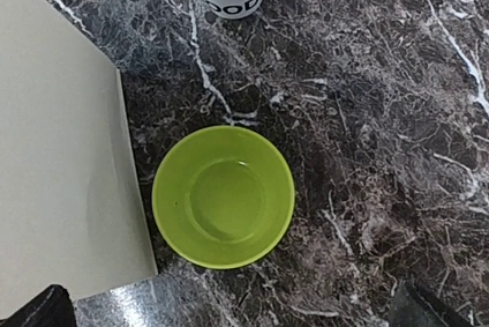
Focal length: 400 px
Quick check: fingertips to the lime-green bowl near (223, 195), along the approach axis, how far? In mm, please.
214 millimeters from the fingertips.
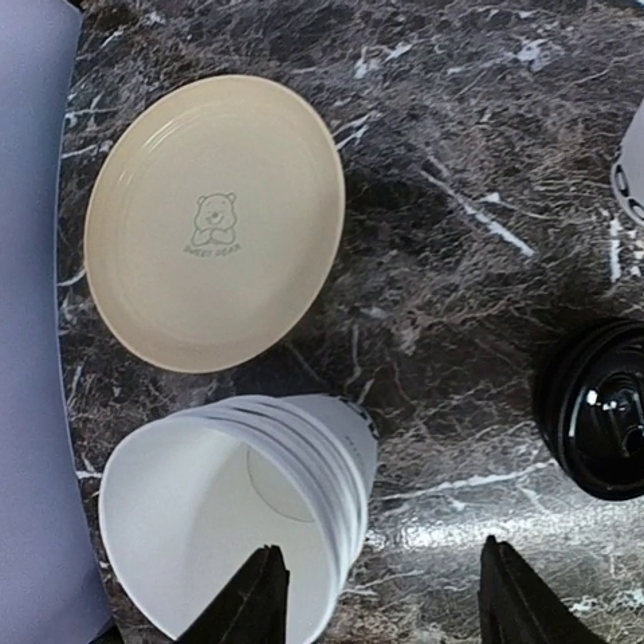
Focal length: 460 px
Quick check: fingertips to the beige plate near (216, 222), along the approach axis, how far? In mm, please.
233 millimeters from the fingertips.
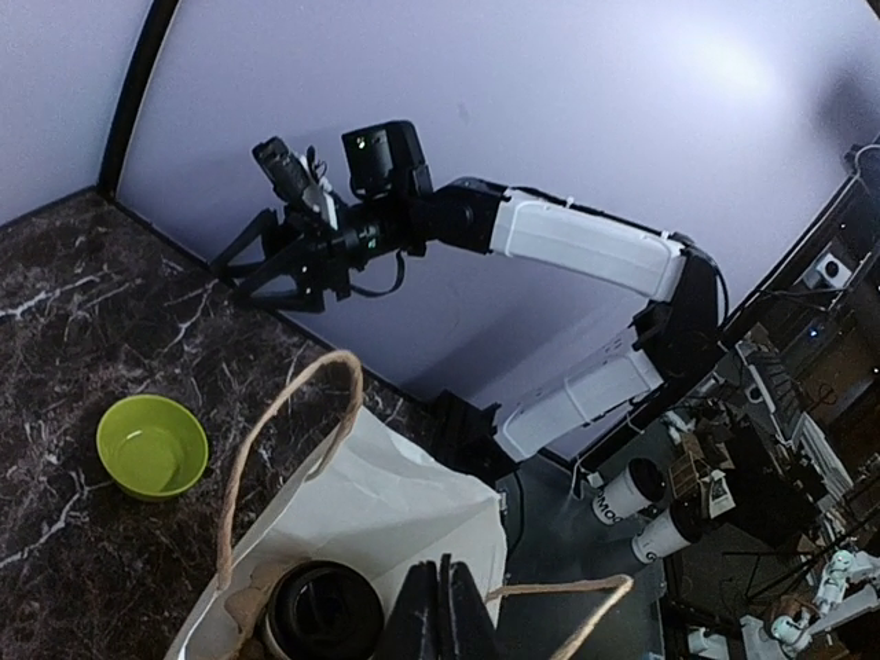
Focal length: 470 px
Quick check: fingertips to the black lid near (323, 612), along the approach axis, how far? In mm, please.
123 millimeters from the fingertips.
